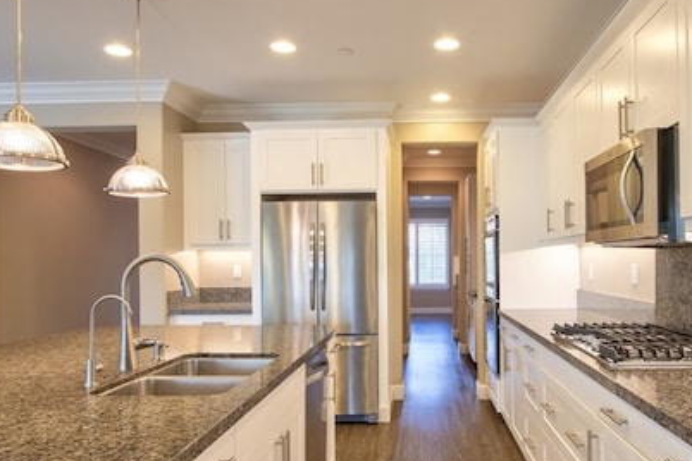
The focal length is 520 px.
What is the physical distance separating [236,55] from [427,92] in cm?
151

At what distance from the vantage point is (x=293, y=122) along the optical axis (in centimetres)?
436

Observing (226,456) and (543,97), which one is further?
(543,97)

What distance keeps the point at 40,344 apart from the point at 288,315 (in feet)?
6.19

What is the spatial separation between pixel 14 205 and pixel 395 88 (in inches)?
143

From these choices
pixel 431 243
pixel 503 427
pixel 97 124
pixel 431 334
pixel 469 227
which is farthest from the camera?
pixel 431 243

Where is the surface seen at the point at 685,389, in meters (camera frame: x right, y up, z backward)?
(0.97, -0.45, -1.35)

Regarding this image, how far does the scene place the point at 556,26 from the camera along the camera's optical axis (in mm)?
3025

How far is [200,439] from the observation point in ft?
3.82

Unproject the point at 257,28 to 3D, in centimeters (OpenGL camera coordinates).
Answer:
(-50, 119, -327)

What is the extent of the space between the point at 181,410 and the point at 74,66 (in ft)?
11.4

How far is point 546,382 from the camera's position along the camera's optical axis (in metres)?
2.39

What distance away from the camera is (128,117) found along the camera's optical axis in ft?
14.9

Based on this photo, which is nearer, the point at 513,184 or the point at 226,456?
the point at 226,456

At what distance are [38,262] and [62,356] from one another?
12.6ft

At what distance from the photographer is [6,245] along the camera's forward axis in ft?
16.8

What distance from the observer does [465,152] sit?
20.3 ft

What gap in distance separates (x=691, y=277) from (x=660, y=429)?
1.15m

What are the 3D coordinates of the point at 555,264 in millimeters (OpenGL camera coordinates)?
(1604, -256, -3808)

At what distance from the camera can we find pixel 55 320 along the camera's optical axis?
5846mm

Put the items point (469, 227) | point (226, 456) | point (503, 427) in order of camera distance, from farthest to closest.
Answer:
point (469, 227)
point (503, 427)
point (226, 456)

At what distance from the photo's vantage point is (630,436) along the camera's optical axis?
1386mm

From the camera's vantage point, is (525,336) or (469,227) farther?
(469,227)
